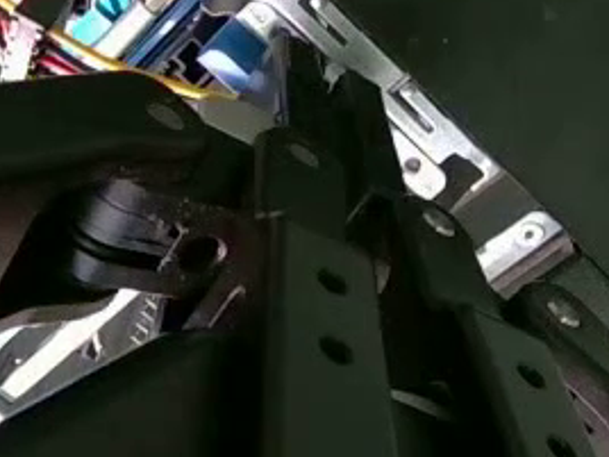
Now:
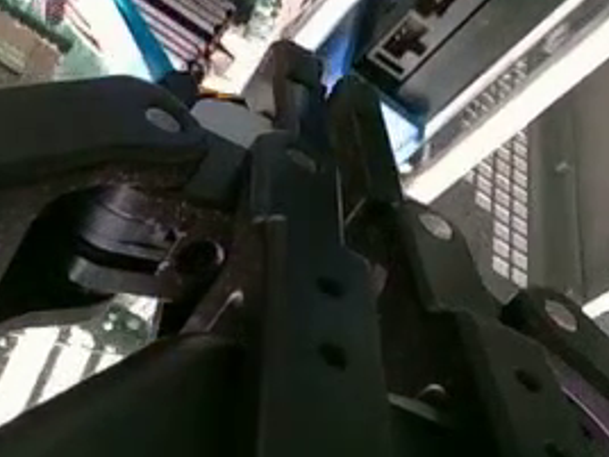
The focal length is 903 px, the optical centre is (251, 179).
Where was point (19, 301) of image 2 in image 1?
on the gripper
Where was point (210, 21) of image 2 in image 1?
out of view
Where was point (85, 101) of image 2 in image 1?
on the gripper
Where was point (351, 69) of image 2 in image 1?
out of view
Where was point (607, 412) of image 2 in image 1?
on the gripper
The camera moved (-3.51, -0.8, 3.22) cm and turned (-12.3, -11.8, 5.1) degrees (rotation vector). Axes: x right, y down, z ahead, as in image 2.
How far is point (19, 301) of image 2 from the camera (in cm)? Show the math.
In image 1: it moves with the camera, so can't triangulate
Estimated depth ~ 10.4 cm
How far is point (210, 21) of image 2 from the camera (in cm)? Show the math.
In image 1: out of view, so can't triangulate
Estimated depth ~ 33.3 cm
